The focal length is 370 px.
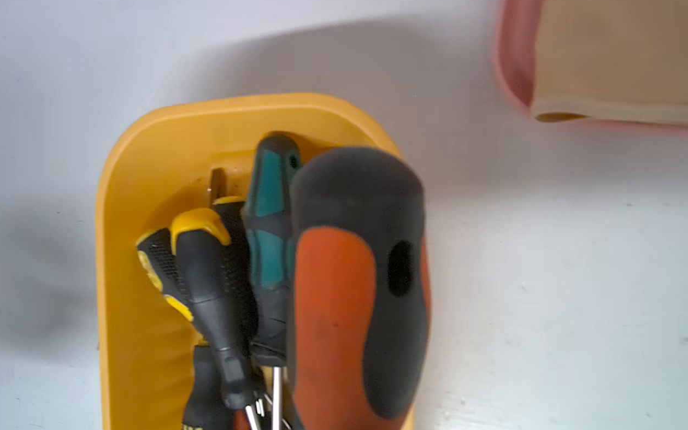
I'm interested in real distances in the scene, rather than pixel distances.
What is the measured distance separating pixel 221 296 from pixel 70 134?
205 millimetres

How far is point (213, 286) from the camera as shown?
0.570ft

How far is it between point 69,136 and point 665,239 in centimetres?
37.9

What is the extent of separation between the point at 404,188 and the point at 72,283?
1.024 feet

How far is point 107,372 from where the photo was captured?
0.186 metres

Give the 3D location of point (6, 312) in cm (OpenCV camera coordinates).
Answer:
(-28.5, 7.8, 30.5)

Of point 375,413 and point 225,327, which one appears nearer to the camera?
point 375,413

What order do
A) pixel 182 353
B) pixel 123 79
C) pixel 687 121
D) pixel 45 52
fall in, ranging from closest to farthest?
pixel 687 121
pixel 182 353
pixel 123 79
pixel 45 52

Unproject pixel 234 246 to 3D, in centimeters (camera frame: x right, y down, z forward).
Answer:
(-5.6, 1.5, 18.6)

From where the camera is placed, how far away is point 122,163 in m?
0.188

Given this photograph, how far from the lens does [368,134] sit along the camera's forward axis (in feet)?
0.474

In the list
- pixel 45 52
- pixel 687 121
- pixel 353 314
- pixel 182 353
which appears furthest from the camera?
pixel 45 52

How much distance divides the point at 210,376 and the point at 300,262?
0.168 m

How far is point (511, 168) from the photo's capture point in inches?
7.44

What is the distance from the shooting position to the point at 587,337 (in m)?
0.175

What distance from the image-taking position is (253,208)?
0.588 ft

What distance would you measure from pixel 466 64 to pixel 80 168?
10.87 inches

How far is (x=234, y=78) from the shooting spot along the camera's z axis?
0.793 feet

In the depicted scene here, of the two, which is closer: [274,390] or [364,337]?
[364,337]

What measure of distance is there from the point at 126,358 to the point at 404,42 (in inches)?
8.67

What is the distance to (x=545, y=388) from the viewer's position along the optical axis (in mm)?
180

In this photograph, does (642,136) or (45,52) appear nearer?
(642,136)

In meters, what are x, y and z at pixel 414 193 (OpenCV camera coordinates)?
(0.014, -0.004, 0.072)
